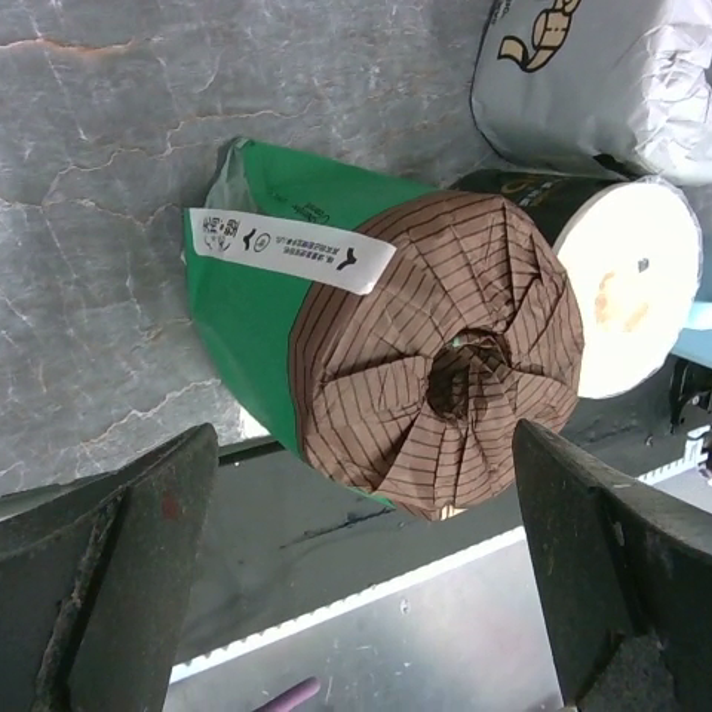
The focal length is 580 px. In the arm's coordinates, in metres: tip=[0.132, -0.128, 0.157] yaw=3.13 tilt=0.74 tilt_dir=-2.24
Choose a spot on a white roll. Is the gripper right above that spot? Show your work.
White roll: pixel (677, 89)
Spot straight below the gripper: (312, 390)
Gap right in the image ≈ 0.162 m
Gap up in the image ≈ 0.095 m
Image right, in the arm's axes = (cos(yaw), sin(yaw)) = (cos(3.13), sin(3.13)) = (-1.000, 0.012)
Image up, in the arm's axes = (-sin(yaw), cos(yaw)) = (-0.012, -1.000)
Move = gap right · image right + gap up · image up = 0.162 · (-1.000, 0.012) + 0.095 · (-0.012, -1.000) = (-0.163, -0.093) m
Goal = tip + move = (0.132, -0.128) + (-0.163, -0.093) = (-0.031, -0.221) m
Length of the move = √((-0.163)² + (-0.093)²) = 0.188 m
Lined up (within 0.02 m)? 0.188 ≥ 0.02, so no
